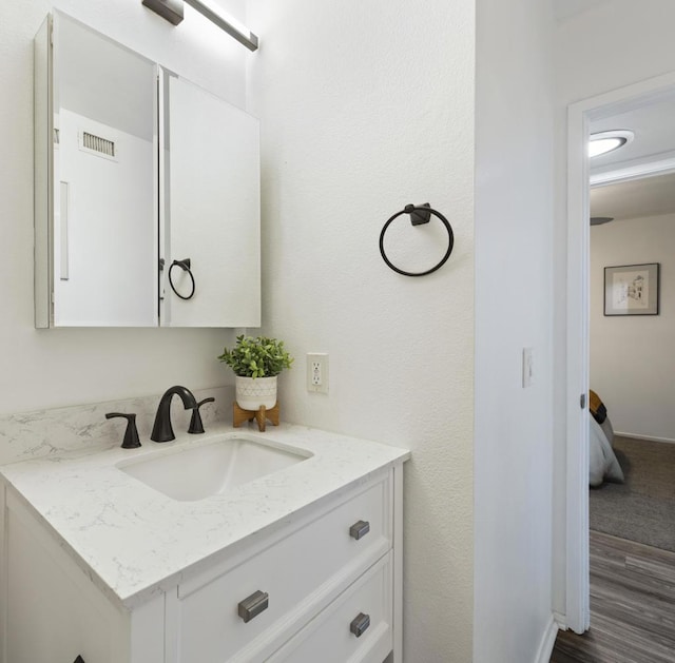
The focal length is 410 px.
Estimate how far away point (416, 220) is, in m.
1.037
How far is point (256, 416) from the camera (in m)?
1.351
